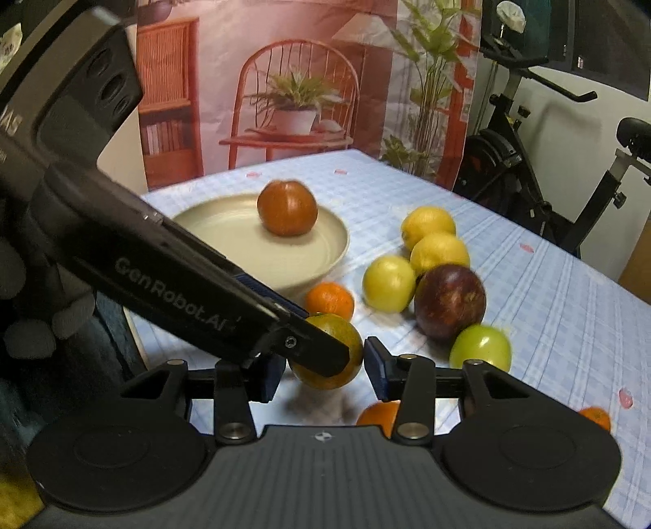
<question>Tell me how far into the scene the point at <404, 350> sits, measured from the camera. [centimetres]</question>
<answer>21.3 cm</answer>
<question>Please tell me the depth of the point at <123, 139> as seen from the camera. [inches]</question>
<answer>34.7 in</answer>
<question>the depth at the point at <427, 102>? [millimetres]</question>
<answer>1068 mm</answer>
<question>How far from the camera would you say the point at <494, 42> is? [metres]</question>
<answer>0.919 m</answer>
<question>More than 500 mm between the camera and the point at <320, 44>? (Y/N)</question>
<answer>Y</answer>
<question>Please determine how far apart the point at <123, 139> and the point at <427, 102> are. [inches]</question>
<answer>47.0 in</answer>
